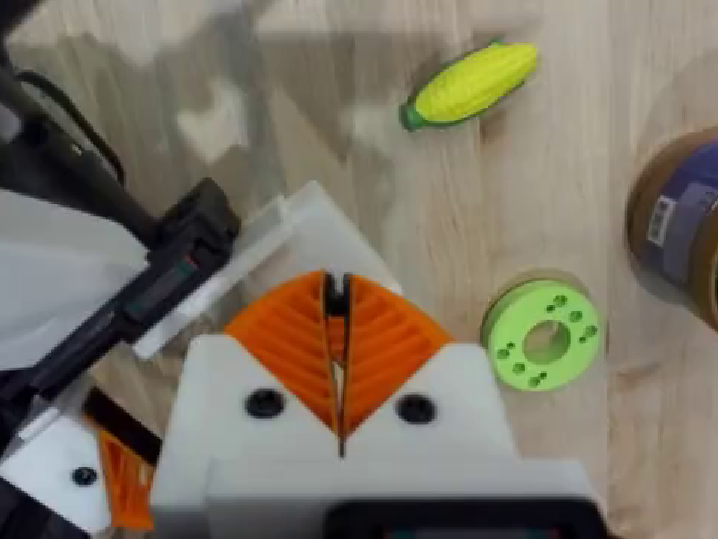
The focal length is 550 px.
the yellow vegetable at column 470, row 83 / the surface at column 289, row 77 distance: 11cm
the yellow vegetable at column 470, row 83 depth: 34cm
3D dist the surface at column 114, row 440 to the surface at column 111, row 385: 20cm
the surface at column 289, row 77 camera range: 35cm
farther of the surface at column 114, row 440 and the surface at column 708, row 331: the surface at column 708, row 331
